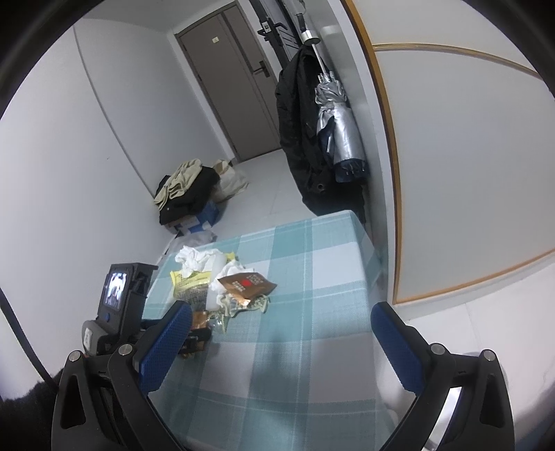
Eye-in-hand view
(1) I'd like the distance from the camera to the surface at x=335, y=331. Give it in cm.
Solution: 22 cm.
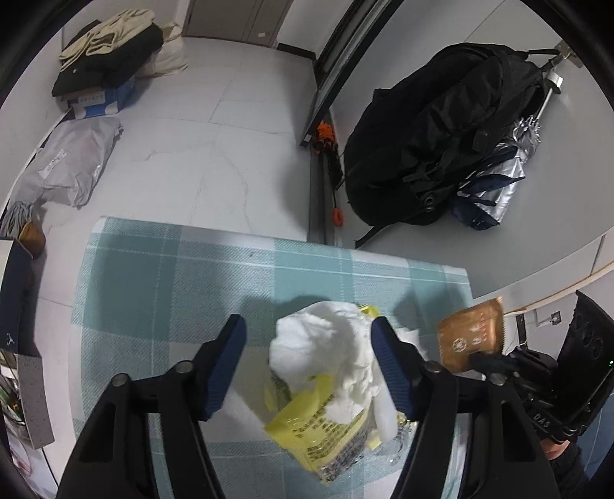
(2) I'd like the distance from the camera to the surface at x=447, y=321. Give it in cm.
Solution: 17 cm.
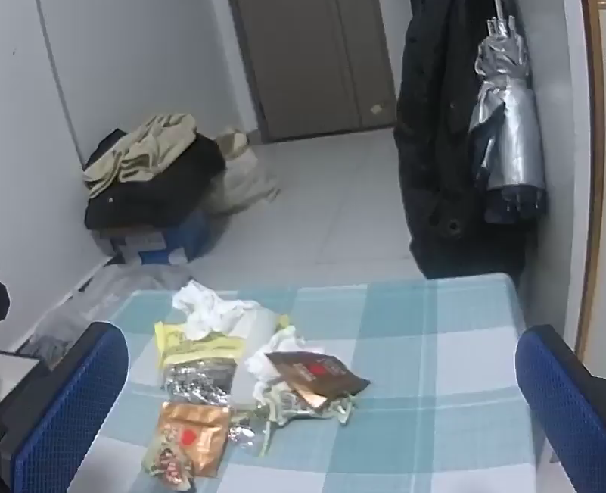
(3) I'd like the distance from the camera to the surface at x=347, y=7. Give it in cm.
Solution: 229 cm.
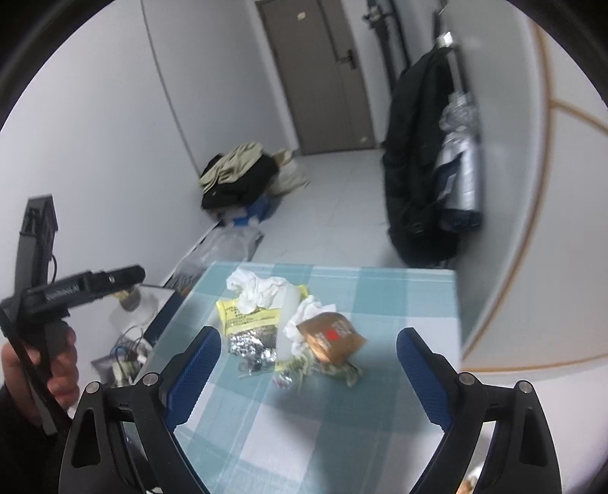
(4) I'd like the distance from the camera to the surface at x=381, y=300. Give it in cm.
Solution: 29 cm.
